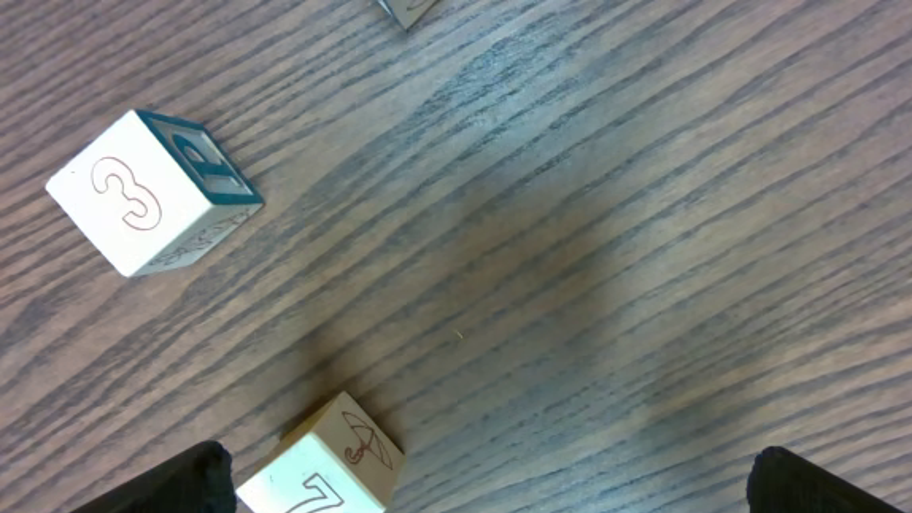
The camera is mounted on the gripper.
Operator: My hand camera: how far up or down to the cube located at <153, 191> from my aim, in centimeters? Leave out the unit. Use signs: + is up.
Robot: 4.0
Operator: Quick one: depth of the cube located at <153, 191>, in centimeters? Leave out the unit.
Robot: 12.3
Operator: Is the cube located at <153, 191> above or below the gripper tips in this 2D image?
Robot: above
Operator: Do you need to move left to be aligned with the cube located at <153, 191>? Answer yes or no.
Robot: yes
